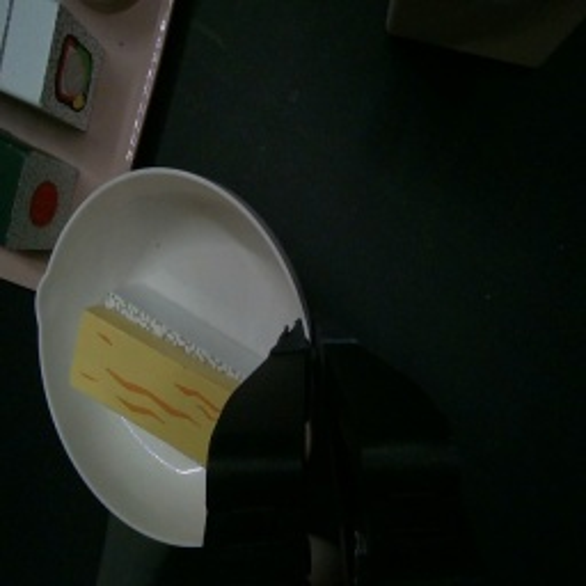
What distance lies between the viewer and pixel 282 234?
187 mm

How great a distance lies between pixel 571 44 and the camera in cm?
16.6

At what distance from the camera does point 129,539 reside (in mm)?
205

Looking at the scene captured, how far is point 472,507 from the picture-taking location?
0.18m

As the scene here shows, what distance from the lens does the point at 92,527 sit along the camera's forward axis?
8.18 inches

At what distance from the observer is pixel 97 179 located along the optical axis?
0.19m

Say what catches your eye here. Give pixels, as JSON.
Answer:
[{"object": "yellow slab", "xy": [165, 376]}, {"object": "pan", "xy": [202, 241]}]

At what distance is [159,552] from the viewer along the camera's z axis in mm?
203
